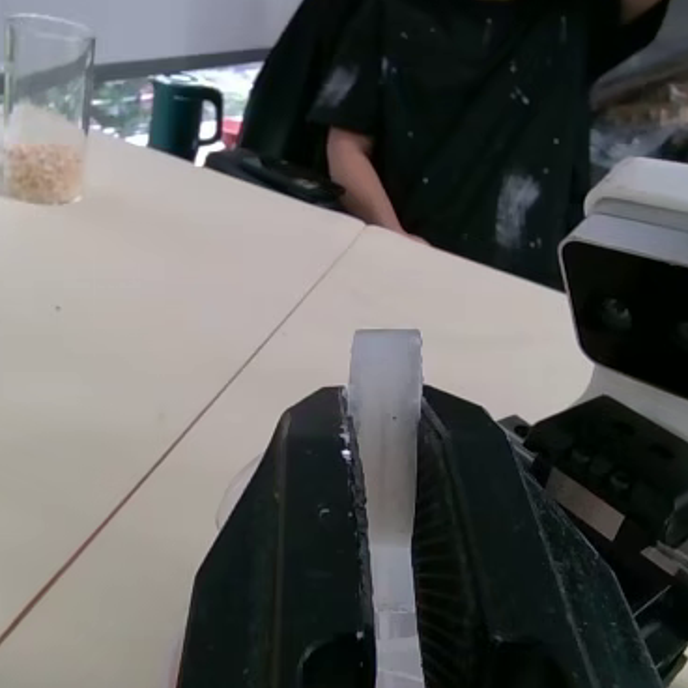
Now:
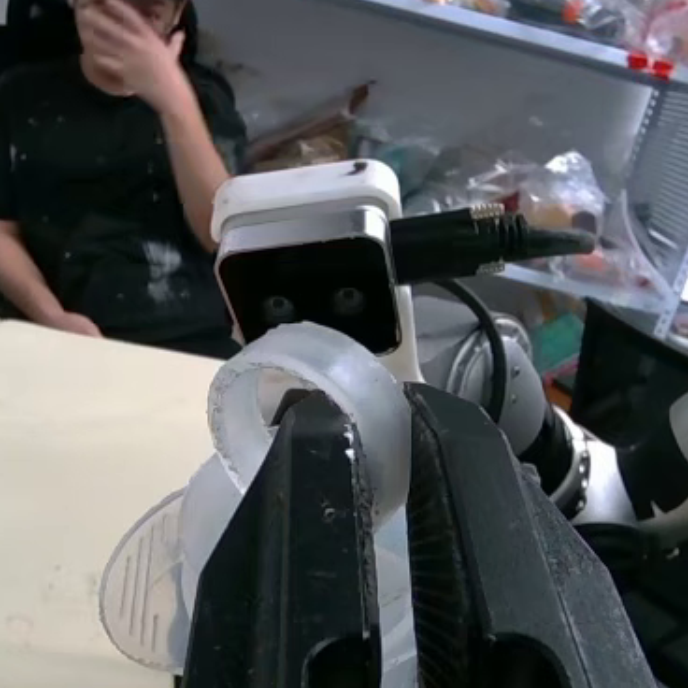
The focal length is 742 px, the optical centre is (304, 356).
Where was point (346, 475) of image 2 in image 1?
on the gripper
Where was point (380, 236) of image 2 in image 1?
moved
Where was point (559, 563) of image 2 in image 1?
on the gripper
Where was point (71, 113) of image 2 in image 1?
[441, 31]
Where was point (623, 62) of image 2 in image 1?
out of view
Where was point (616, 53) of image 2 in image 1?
out of view
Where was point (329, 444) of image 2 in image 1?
on the gripper
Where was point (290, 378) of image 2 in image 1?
moved
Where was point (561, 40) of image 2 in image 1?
out of view
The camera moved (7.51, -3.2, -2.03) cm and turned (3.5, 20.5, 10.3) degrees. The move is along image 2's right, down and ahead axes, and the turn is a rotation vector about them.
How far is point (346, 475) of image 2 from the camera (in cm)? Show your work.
In image 1: it moves with the camera, so can't triangulate
Estimated depth ~ 7.6 cm
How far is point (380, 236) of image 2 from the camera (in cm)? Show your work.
In image 1: it moved, so can't triangulate
Estimated depth ~ 16.8 cm
